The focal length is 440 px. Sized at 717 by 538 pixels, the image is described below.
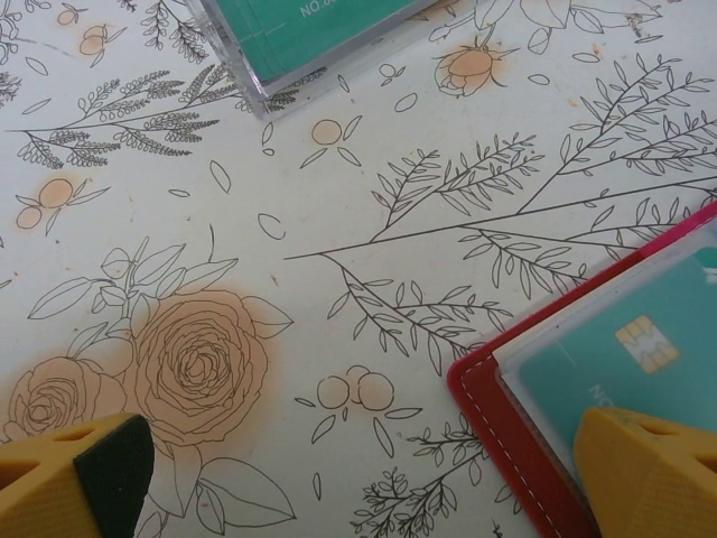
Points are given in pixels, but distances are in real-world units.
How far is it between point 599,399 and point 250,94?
0.125m

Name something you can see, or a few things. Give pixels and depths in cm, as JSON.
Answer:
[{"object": "matt tablecloth", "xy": [336, 191], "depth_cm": 12.8}]

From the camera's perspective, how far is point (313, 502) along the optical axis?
103 millimetres

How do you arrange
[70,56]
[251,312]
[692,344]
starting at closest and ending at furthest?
[692,344] < [251,312] < [70,56]

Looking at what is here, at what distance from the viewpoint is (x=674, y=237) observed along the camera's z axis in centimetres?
11.1

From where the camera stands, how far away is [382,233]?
0.122m

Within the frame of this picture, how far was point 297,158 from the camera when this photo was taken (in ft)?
0.438

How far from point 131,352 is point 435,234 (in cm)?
9.0

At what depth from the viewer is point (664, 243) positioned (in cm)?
11.1

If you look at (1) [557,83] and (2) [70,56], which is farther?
(2) [70,56]

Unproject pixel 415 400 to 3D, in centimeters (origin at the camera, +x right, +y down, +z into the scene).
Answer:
(1.5, 3.2, 10.7)

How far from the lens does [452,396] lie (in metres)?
0.107

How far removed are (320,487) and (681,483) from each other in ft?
0.235

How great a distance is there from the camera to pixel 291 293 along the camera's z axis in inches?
4.74

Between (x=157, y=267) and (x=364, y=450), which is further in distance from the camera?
(x=157, y=267)

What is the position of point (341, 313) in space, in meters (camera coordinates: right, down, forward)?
(-0.003, 0.012, 0.117)

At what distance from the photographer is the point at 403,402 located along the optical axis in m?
0.108

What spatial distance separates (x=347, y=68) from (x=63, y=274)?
108mm
